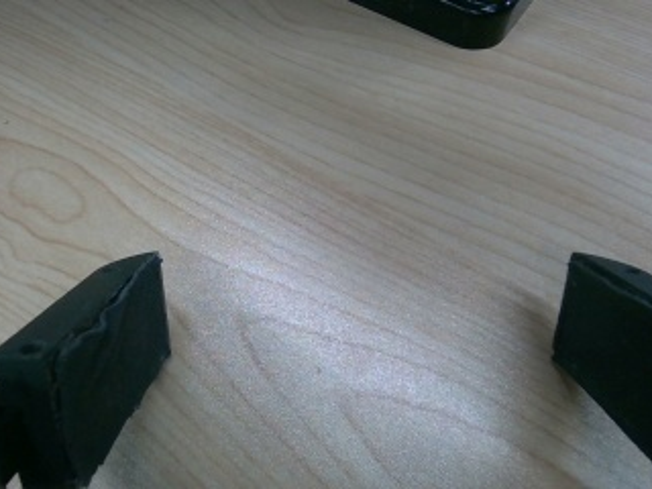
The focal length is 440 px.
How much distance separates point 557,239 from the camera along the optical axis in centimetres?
11.1

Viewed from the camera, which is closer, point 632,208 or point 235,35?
point 632,208

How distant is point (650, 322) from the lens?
2.55 inches

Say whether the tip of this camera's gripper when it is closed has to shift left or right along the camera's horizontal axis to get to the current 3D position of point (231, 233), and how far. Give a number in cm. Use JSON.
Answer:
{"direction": "left", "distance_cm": 3.2}

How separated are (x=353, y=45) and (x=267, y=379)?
109mm

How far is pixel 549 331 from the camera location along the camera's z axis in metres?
0.100

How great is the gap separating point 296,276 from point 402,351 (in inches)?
1.18

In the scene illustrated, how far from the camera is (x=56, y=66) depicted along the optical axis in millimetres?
141

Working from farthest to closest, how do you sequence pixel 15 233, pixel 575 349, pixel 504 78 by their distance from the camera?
pixel 504 78, pixel 15 233, pixel 575 349

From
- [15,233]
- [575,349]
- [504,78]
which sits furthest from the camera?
[504,78]

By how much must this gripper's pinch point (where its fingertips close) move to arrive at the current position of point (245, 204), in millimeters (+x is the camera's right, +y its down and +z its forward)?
(-29, -17, 4)

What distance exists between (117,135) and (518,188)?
113 millimetres

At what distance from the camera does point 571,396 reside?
0.093m

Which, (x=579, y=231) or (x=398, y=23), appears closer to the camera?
(x=579, y=231)

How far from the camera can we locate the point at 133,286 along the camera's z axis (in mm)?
72

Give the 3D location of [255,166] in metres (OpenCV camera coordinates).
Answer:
(-0.019, -0.022, 0.122)

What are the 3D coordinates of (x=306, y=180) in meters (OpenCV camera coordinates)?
(-0.005, -0.017, 0.120)

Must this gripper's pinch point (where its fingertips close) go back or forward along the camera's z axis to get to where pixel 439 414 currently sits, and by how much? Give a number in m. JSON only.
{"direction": "back", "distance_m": 0.021}

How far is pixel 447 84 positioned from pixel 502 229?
52 millimetres

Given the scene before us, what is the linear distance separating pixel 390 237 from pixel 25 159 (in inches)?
4.07

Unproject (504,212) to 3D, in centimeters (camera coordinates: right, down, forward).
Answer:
(4.6, -0.8, 11.5)

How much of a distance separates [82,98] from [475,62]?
123mm

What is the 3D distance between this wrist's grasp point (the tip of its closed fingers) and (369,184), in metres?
0.024

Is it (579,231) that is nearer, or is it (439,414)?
(439,414)

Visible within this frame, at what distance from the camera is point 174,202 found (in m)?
0.116

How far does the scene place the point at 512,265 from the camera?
10.8 cm

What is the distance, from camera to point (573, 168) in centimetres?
12.2
